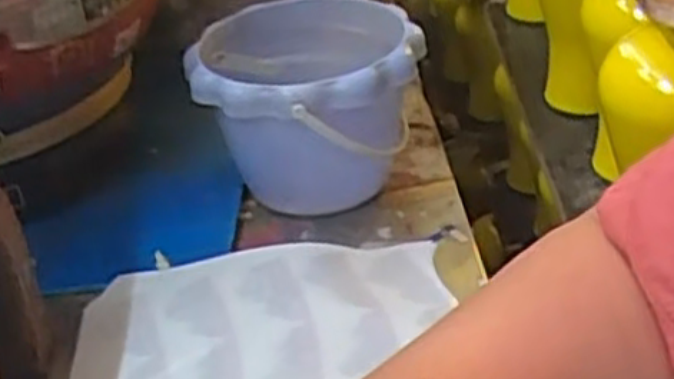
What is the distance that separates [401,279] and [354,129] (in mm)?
101

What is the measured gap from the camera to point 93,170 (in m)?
0.74

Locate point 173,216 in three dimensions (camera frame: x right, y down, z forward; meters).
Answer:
(-0.120, 0.020, 0.713)

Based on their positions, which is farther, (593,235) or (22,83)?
(22,83)

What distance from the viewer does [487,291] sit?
1.167 ft

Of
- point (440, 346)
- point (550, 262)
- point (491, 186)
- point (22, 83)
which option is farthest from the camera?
point (491, 186)

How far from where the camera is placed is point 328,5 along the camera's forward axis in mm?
733

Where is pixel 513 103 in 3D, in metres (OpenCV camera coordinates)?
(0.204, -0.099, 1.142)

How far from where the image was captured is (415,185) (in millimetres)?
710

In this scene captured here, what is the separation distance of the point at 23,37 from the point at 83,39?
3.9 cm

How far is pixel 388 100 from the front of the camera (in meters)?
0.63

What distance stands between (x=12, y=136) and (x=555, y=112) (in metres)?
0.52

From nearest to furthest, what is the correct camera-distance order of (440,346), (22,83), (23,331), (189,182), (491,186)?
(440,346)
(23,331)
(22,83)
(189,182)
(491,186)

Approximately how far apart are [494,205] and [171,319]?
790 millimetres

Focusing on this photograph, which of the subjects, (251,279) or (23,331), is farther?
(251,279)

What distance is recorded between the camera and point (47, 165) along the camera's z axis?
2.295 feet

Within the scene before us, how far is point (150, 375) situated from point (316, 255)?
0.14 metres

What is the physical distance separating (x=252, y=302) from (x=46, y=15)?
21.5 cm

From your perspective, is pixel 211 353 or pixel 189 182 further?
pixel 189 182

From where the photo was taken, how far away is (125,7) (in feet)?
2.11

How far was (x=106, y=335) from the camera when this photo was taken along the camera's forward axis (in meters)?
0.62

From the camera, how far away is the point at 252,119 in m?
0.61

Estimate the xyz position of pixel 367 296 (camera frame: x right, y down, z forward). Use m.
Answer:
(0.018, 0.066, 0.598)
